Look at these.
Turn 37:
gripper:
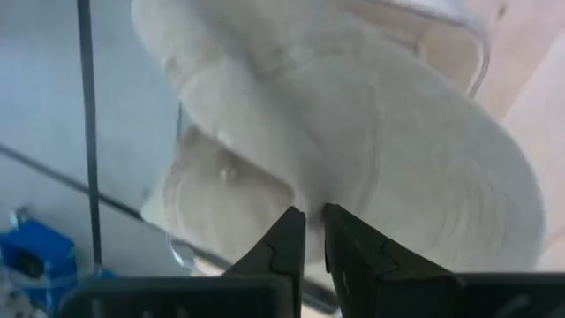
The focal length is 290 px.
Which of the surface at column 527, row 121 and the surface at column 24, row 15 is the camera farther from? The surface at column 24, row 15
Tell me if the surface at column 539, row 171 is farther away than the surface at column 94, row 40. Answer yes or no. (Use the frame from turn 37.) No
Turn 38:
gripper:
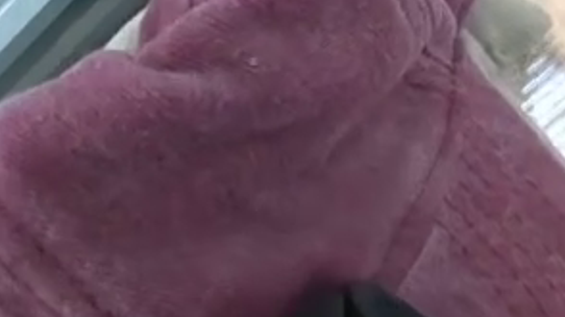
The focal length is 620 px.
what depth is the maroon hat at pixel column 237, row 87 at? 3.9 inches
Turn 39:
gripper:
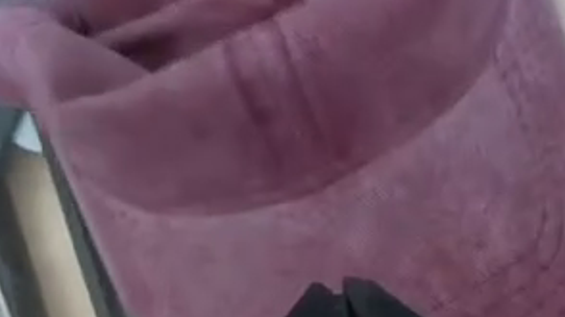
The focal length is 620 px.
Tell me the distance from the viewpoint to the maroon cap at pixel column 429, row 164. 6.1 inches
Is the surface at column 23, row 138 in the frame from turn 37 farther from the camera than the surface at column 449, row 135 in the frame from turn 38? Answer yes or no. Yes
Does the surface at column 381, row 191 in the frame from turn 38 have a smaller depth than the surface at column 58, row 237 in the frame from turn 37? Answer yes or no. Yes
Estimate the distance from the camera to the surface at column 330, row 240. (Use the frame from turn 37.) 3.7 inches
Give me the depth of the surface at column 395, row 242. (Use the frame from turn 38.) 4.3 inches
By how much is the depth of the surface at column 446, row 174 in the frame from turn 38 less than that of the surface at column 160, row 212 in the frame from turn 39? 1.7 inches
